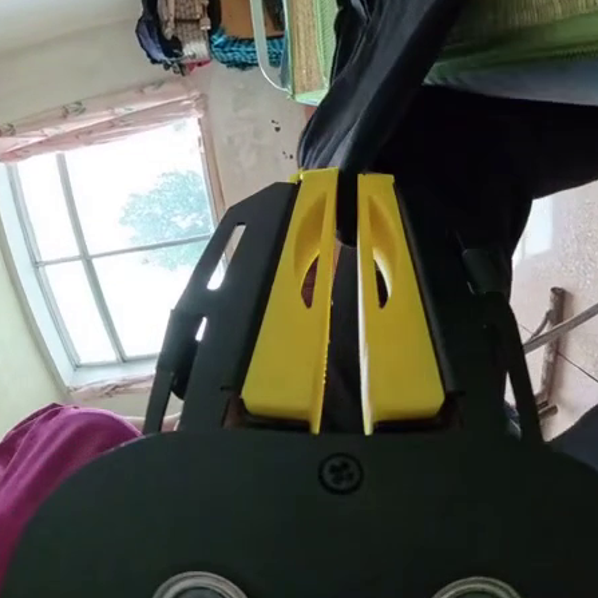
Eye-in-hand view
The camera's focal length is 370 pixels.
[INFO] the spot at pixel column 236, row 26 ↔ the spot at pixel column 40, row 313 distance (meters): 4.21
[INFO] the spot at pixel column 273, row 166 depth value (meters): 3.76
[INFO] camera range to the spot at pixel column 236, row 26 (meters): 2.41
[INFO] the spot at pixel column 182, row 63 distance from viewpoint (meters): 2.77
[INFO] estimated 3D distance, the spot at pixel column 71, row 91 to the spot at pixel column 86, row 23 (meters): 0.73
[INFO] depth at the spot at pixel column 40, row 313 (meters): 4.38
